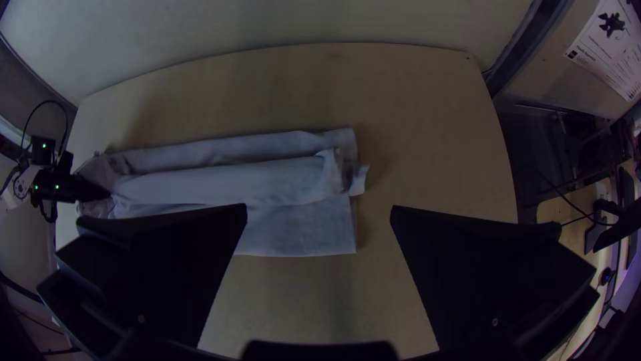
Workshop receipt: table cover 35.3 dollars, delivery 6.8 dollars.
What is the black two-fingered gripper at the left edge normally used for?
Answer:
It is used to grasp and move objects.
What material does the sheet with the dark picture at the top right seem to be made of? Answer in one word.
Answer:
paper
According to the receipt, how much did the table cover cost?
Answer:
35.3 dollars
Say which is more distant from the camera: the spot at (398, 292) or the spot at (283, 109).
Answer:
the spot at (283, 109)
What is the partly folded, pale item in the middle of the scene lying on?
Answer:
a tan table
